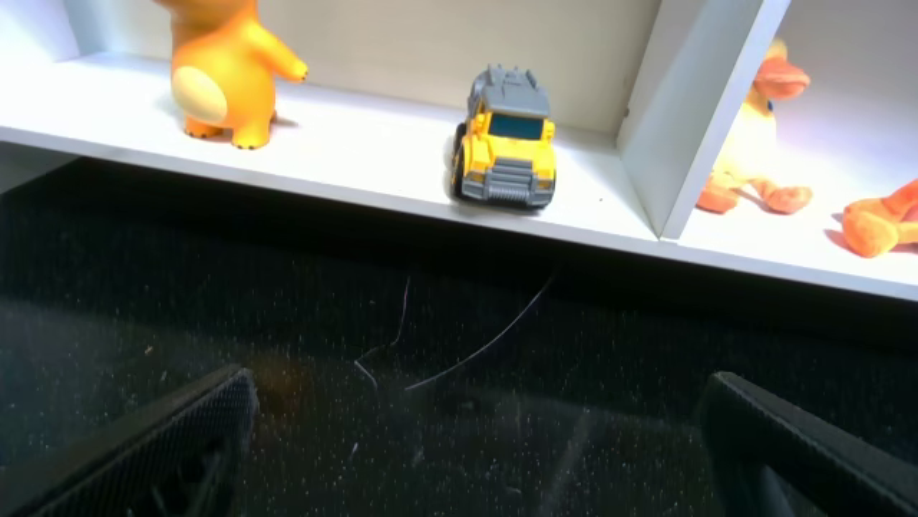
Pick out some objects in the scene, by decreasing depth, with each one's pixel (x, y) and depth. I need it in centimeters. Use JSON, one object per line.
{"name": "yellow duck plush toy", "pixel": [749, 150], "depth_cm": 33.6}
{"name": "orange dinosaur figurine", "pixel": [872, 227], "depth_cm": 31.0}
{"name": "orange dinosaur figurine", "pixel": [225, 65], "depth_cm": 29.4}
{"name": "yellow toy truck", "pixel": [504, 152], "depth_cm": 27.1}

